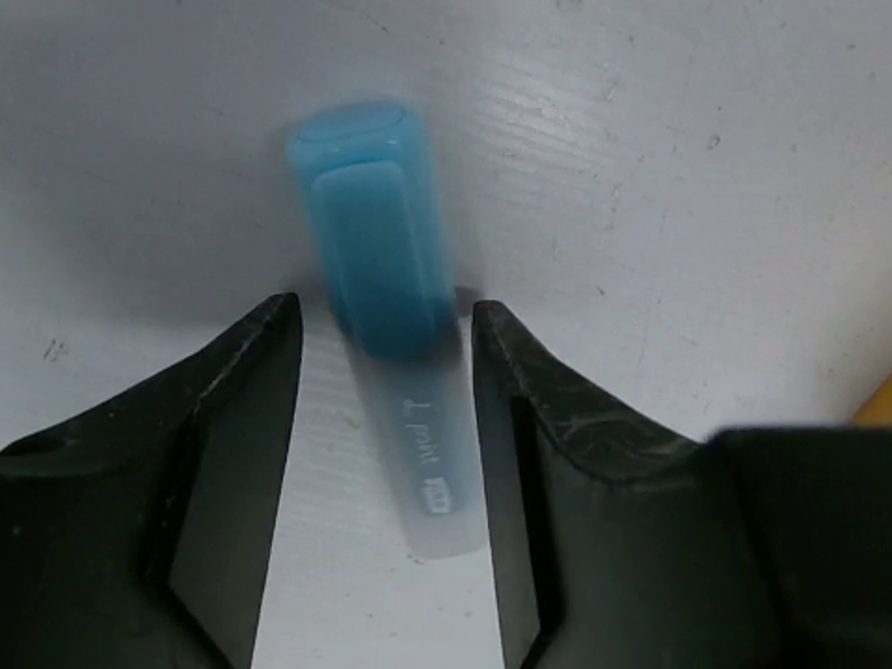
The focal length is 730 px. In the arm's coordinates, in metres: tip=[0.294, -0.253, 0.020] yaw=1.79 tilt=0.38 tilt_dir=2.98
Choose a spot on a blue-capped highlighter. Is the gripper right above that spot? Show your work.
Blue-capped highlighter: pixel (378, 224)
Going straight down, the gripper lands at: (384, 312)
Error right in the picture ≈ -0.002 m
Error up in the picture ≈ 0.028 m
Picture right, in the arm's axes = (cos(yaw), sin(yaw)) = (cos(1.79), sin(1.79)) = (-0.217, 0.976)
Picture up, in the arm's axes = (-sin(yaw), cos(yaw)) = (-0.976, -0.217)
Move = error right × picture right + error up × picture up = -0.002 × (-0.217, 0.976) + 0.028 × (-0.976, -0.217) = (-0.027, -0.008) m
Target = tip + move = (0.294, -0.253) + (-0.027, -0.008) = (0.267, -0.261) m
Length of the move = √((-0.027)² + (-0.008)²) = 0.028 m
Lined up (within 0.02 m)? 0.028 ≥ 0.02, so no
